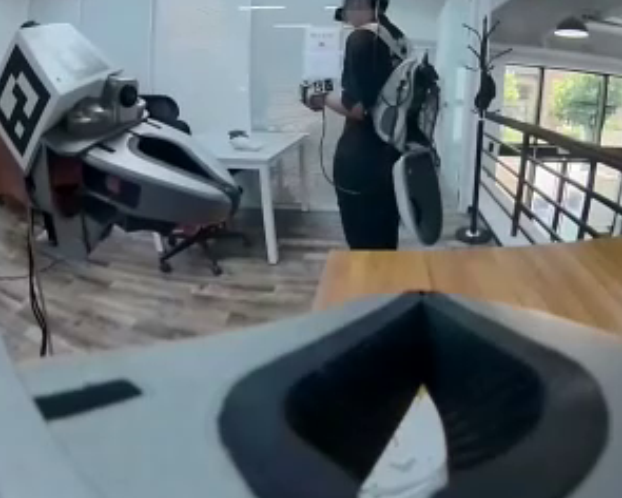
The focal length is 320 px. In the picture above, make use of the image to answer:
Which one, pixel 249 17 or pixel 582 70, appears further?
pixel 582 70

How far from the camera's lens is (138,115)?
25.0 cm

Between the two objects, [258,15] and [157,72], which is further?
[157,72]

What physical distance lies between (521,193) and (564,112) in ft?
15.869

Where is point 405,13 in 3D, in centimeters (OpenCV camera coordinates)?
(72.1, -206.6, 222.7)

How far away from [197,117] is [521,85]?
535.1 cm

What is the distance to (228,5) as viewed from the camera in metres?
2.348

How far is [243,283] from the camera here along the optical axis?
2204mm

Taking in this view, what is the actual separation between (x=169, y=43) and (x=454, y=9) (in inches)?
105.51

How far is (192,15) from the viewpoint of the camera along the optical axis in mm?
2462

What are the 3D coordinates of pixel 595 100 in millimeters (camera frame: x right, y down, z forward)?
(5677, -2715, 4190)

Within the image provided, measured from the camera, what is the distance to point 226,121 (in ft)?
9.385

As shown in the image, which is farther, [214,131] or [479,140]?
[214,131]

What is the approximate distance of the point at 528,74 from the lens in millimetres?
4222

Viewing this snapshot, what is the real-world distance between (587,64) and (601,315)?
613.0 centimetres

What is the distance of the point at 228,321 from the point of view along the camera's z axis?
6.238 ft

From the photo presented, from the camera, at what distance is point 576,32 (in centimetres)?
252.2

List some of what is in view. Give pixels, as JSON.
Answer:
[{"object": "pack", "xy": [401, 471]}]
